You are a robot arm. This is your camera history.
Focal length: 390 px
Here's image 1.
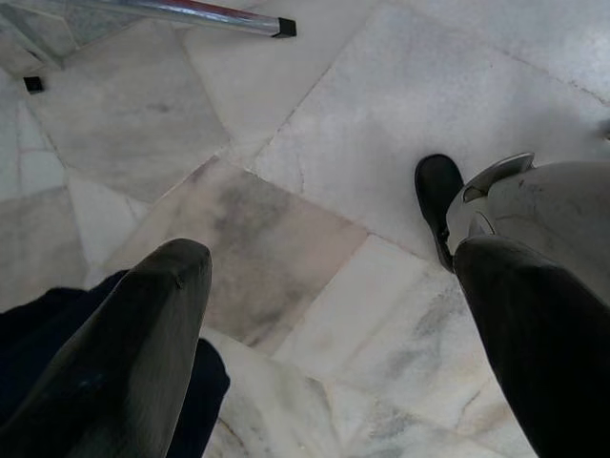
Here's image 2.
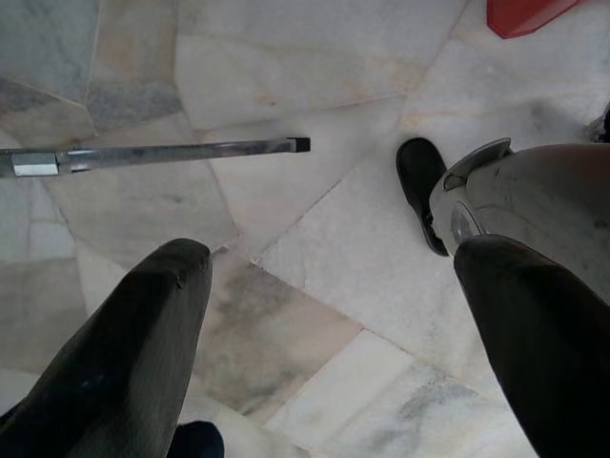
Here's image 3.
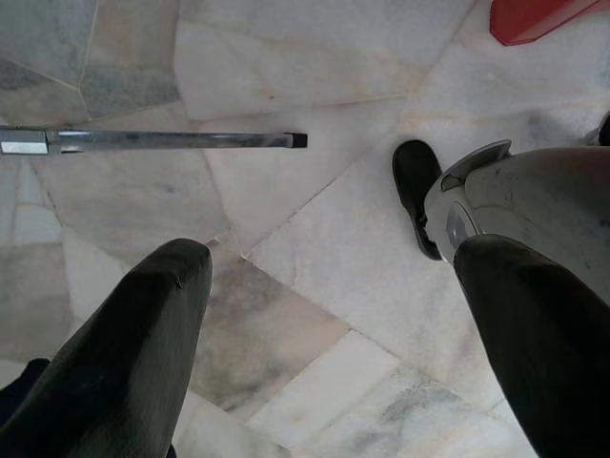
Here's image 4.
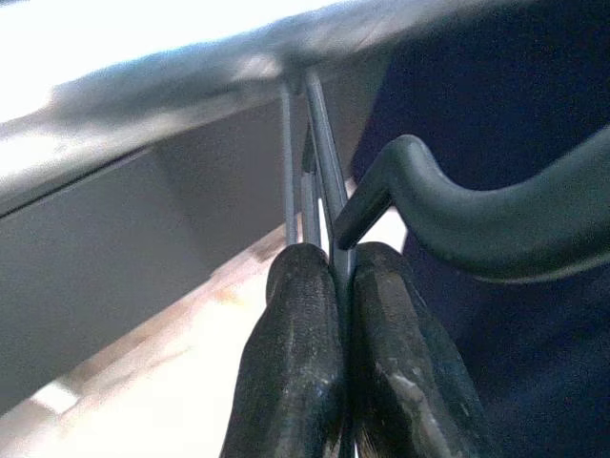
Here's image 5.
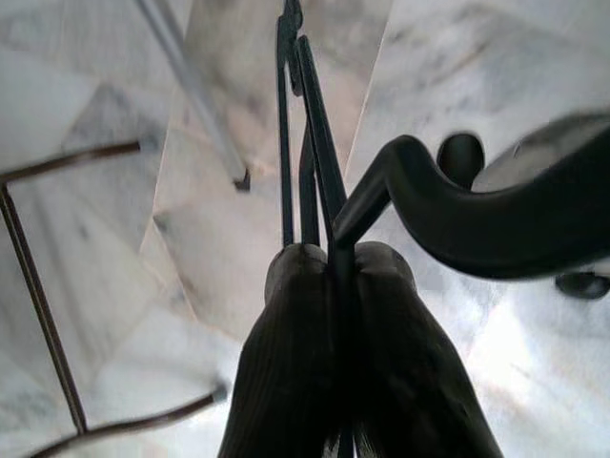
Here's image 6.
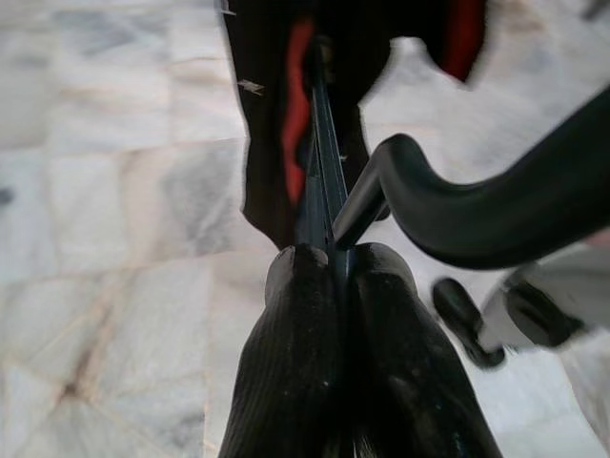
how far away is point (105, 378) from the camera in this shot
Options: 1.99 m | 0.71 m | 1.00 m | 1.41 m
0.71 m
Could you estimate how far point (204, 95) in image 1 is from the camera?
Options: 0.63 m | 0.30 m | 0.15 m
0.63 m
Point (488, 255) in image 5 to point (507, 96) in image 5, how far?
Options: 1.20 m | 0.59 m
0.59 m
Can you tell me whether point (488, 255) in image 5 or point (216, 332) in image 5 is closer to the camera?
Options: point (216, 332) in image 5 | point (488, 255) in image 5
point (488, 255) in image 5
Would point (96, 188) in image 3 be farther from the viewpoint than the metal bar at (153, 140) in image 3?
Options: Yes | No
Yes
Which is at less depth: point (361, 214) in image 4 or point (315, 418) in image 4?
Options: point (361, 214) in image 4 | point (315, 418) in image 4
point (315, 418) in image 4
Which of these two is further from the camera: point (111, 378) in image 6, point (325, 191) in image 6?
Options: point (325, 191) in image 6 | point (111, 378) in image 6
point (111, 378) in image 6
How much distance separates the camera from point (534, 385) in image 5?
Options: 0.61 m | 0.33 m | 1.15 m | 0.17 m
0.61 m
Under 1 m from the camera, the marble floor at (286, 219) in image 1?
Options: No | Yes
Yes
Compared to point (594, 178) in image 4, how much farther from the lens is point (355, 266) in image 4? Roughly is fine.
0.04 m
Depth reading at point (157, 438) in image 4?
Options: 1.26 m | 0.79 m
0.79 m
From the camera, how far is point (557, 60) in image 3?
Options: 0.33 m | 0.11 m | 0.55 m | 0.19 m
0.55 m
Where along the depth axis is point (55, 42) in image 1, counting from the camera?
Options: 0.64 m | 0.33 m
0.64 m
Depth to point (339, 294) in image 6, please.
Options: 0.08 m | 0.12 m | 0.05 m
0.08 m
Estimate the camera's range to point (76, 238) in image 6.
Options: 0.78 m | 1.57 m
0.78 m
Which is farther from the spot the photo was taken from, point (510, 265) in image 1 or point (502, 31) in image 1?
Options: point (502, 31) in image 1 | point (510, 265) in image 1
point (502, 31) in image 1
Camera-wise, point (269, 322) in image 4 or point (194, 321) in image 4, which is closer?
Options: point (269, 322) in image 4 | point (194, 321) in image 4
point (269, 322) in image 4
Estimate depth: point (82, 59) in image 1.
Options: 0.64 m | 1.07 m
0.64 m
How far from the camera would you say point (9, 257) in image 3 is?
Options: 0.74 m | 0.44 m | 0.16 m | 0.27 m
0.74 m
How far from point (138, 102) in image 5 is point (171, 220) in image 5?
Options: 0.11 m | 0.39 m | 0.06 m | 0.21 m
0.21 m
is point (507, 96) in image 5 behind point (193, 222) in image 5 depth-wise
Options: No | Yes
No
